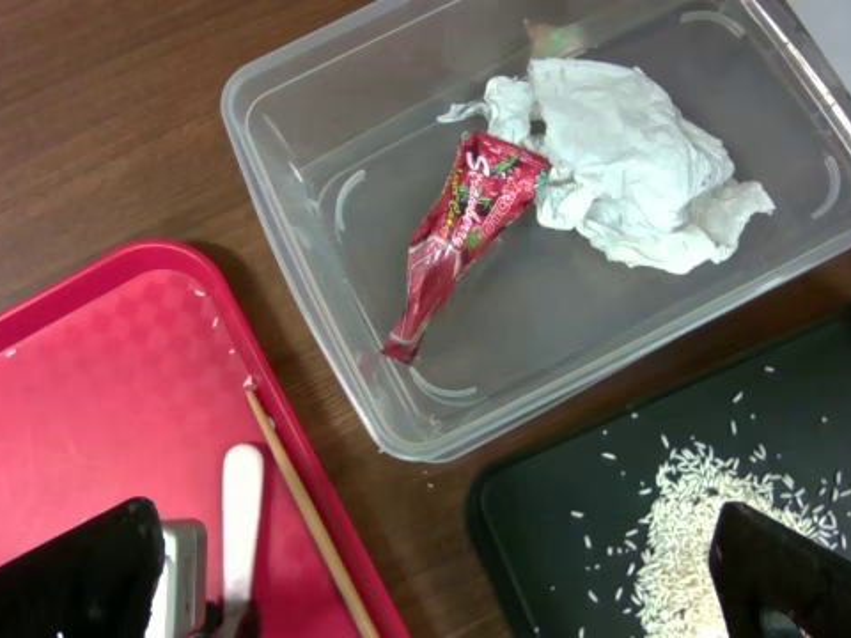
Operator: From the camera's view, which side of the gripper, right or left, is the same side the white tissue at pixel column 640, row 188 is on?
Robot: Right
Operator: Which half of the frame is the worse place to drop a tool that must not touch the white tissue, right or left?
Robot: Right
